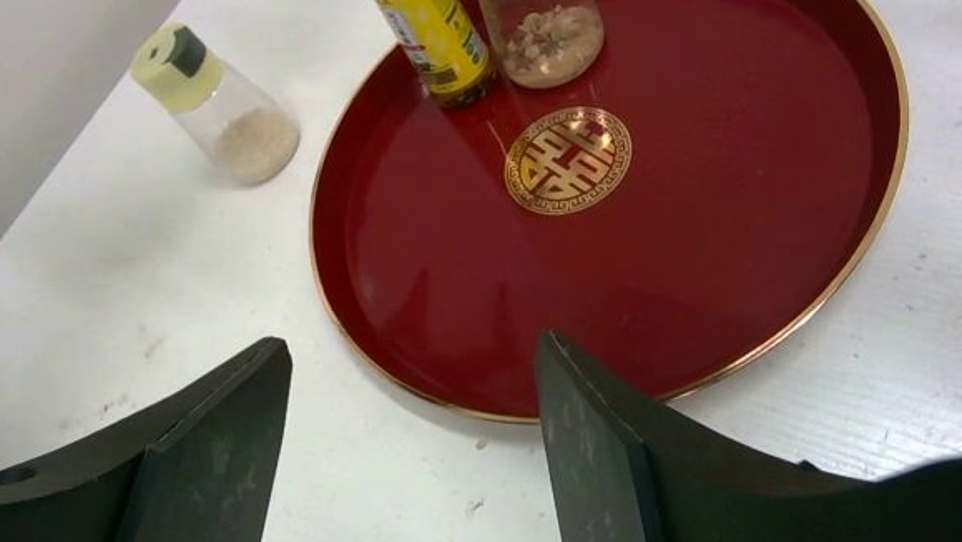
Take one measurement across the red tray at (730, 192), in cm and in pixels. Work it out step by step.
Real span ~ 28.7 cm
Edges: (349, 337), (880, 20)
Apparent span = sqrt((880 - 349)**2 + (337 - 20)**2) = 618 px
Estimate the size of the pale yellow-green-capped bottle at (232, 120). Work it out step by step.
Real span ~ 11.7 cm
Edges: (150, 37), (281, 169)
Apparent span = sqrt((281 - 150)**2 + (169 - 37)**2) = 186 px
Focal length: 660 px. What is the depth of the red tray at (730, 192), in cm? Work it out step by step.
Depth = focal length * real span / apparent span = 660 * 28.7 / 618 = 30.7 cm
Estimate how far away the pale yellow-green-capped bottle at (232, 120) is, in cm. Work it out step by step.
Depth = focal length * real span / apparent span = 660 * 11.7 / 186 = 41.5 cm
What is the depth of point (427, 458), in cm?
31.2
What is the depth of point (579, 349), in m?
0.131
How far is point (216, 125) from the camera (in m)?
0.425
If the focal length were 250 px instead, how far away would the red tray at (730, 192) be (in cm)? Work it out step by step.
Depth = focal length * real span / apparent span = 250 * 28.7 / 618 = 11.6 cm
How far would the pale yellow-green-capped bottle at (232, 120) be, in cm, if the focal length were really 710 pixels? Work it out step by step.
Depth = focal length * real span / apparent span = 710 * 11.7 / 186 = 44.7 cm
